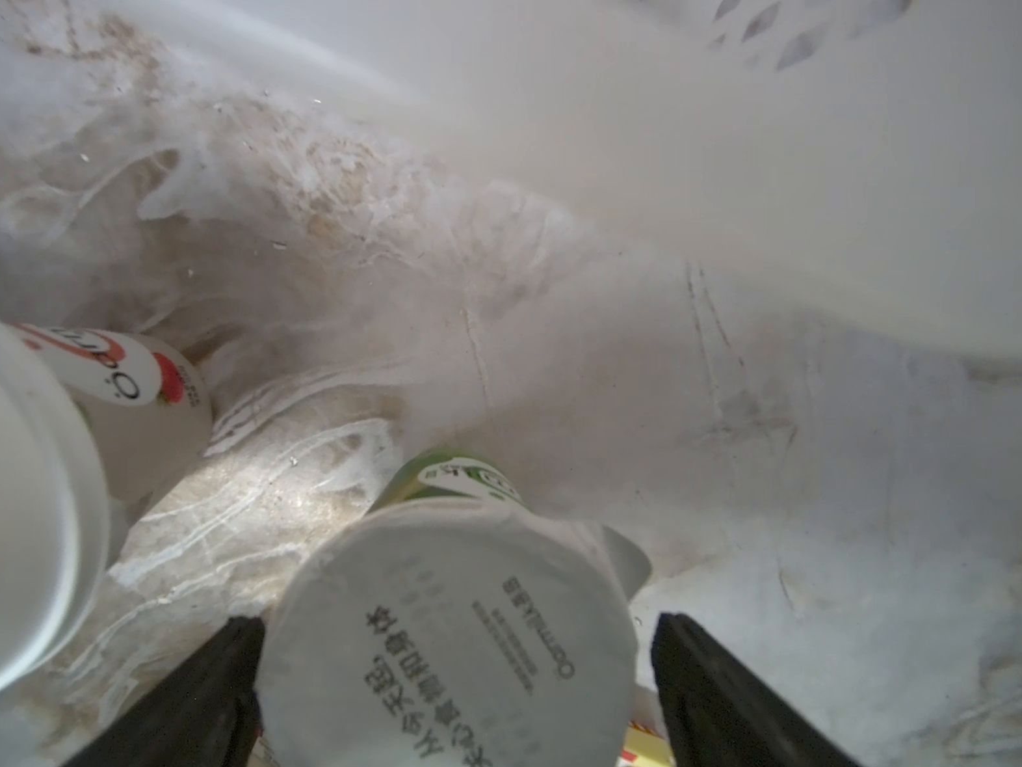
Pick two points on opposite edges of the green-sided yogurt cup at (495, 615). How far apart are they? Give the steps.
Physical size ≈ 6.6 cm
Endpoints: (271, 615), (629, 615)
Apparent size = 629 - 271 = 358 px
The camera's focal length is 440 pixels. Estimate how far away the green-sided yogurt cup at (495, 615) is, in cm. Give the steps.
Distance = focal length · physical size / apparent size = 440 · 6.6 / 358 = 8.1 cm
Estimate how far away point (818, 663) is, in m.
0.163
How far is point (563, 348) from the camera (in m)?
0.141
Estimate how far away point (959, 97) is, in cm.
13.2
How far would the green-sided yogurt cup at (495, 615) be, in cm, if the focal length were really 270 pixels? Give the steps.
Distance = focal length · physical size / apparent size = 270 · 6.6 / 358 = 5.0 cm
